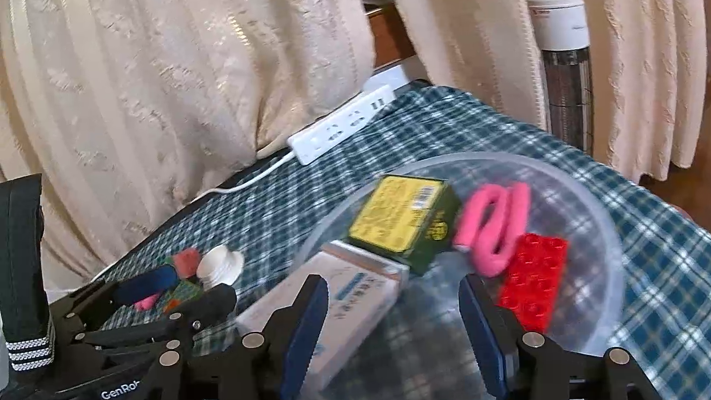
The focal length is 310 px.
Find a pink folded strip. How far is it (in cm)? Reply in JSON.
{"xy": [493, 229], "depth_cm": 20.3}
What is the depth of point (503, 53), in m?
0.440
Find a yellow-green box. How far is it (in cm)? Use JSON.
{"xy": [401, 217], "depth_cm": 21.1}
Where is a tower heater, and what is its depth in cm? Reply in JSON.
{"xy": [564, 66], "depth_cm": 46.0}
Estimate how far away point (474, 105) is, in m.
0.398
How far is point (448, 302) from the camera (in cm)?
19.1
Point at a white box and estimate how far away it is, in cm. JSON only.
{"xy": [339, 303], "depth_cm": 17.0}
